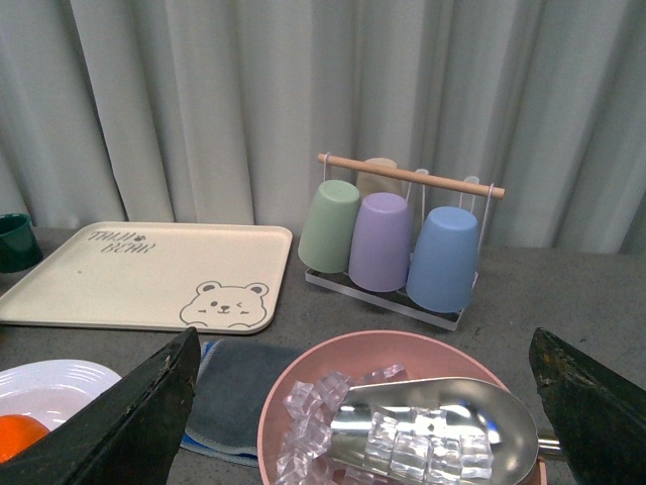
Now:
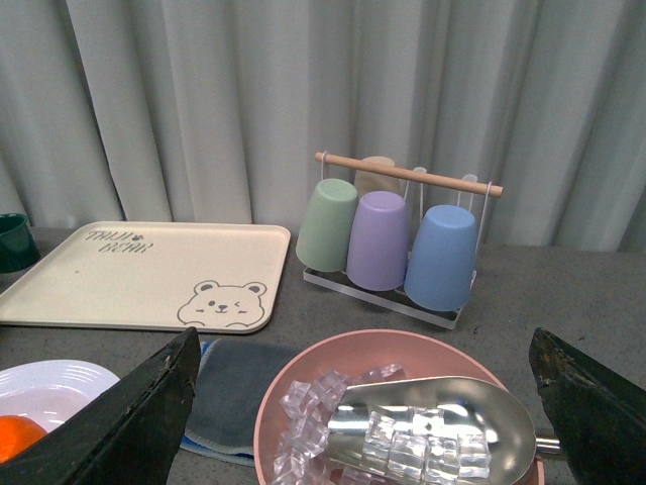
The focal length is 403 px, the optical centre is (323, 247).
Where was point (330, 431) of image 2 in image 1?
[333, 432]
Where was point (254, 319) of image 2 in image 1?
[256, 320]
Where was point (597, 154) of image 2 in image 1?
[598, 156]
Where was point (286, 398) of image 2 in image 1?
[289, 399]
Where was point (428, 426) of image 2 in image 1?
[430, 427]
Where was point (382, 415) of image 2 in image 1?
[384, 416]
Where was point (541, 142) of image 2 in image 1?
[543, 145]
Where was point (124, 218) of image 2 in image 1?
[126, 219]
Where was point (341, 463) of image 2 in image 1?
[344, 463]
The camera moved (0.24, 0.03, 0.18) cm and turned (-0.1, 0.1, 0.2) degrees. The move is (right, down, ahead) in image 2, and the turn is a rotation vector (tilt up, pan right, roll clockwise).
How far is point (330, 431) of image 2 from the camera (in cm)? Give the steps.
In image 1: (333, 432)
Lens distortion: small
Corrected for the turn = (333, 432) rotated by (0.1, -0.1, -0.2) degrees = (333, 431)
Parallax in x = 333 - 330 = 3 px, too small to triangulate
Depth by eye ≈ 30.8 cm
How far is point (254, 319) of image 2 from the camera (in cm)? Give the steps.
In image 1: (256, 320)
Lens distortion: small
Corrected for the turn = (256, 320) rotated by (0.1, -0.1, -0.2) degrees = (256, 320)
Parallax in x = 256 - 254 = 2 px, too small to triangulate
Depth by eye ≈ 52.8 cm
